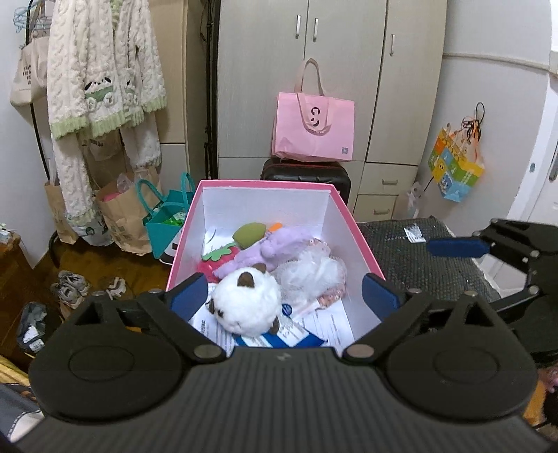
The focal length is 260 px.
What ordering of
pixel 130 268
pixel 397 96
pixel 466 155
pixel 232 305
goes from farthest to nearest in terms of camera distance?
1. pixel 130 268
2. pixel 397 96
3. pixel 466 155
4. pixel 232 305

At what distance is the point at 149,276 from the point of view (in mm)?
1123

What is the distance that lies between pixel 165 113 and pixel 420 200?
136.6 cm

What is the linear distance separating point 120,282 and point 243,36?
119.5 cm

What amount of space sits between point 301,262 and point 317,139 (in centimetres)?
79.1

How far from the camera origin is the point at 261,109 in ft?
3.345

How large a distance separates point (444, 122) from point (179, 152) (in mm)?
1310

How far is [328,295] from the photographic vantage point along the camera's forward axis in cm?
32.1

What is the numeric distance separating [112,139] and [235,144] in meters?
0.640

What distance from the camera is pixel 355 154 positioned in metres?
1.185

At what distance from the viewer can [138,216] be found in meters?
0.972

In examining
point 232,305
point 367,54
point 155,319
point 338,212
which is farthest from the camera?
point 367,54

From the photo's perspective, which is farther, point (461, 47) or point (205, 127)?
point (205, 127)

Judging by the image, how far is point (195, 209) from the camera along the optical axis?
1.068ft

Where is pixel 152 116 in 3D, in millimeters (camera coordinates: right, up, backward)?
(-593, 450, -1023)

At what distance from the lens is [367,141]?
3.780 feet

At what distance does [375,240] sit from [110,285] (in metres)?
1.153

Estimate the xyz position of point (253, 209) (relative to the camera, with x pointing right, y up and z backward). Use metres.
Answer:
(-0.043, 0.009, -0.398)

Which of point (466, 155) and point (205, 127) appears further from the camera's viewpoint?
point (205, 127)

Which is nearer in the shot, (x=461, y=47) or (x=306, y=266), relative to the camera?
(x=306, y=266)

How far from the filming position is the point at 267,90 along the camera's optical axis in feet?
3.206

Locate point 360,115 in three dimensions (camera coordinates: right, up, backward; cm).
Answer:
(35.4, 44.9, -107.8)

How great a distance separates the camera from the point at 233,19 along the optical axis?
79.3 cm
